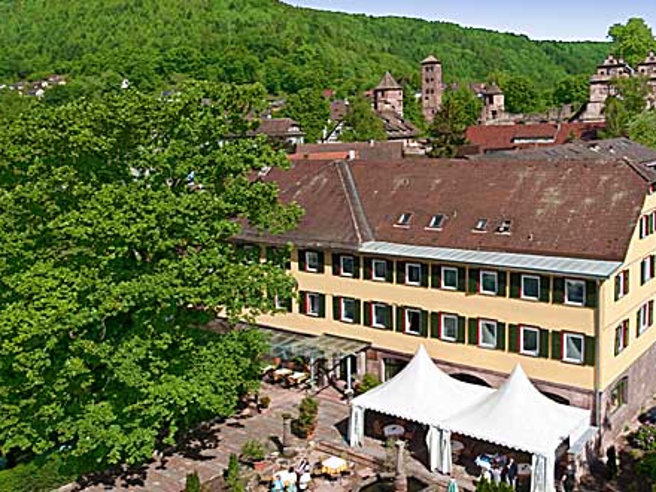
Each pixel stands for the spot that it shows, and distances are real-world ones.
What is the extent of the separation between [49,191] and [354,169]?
17.1 metres

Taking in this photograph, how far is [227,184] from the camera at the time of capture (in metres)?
26.8

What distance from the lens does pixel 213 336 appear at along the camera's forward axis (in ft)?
89.8

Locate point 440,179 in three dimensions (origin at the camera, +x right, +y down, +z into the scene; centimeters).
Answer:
(477, -281, 3507)

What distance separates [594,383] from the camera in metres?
27.6

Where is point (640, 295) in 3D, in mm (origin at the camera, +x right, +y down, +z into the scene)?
(11703, 1875, 30557)

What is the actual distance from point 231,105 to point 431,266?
33.0ft

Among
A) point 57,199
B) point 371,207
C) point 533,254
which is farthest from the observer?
point 371,207

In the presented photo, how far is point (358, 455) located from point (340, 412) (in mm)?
4373

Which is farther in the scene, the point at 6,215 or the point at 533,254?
the point at 533,254

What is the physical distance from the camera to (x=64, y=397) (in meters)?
24.7

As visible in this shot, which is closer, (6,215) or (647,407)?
(6,215)

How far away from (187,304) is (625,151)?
136 feet

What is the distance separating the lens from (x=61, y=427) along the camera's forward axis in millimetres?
24129

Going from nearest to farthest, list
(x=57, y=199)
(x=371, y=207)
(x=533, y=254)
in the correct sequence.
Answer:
(x=57, y=199) < (x=533, y=254) < (x=371, y=207)

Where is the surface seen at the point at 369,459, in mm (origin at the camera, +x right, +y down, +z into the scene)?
(1375, 7163, 27861)

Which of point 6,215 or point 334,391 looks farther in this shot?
point 334,391

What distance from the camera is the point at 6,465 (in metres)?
28.1

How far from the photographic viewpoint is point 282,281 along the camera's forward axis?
27.1m

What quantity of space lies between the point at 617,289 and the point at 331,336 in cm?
1225

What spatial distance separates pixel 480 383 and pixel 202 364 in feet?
34.9

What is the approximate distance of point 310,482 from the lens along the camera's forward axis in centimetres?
2669

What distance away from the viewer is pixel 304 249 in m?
35.8
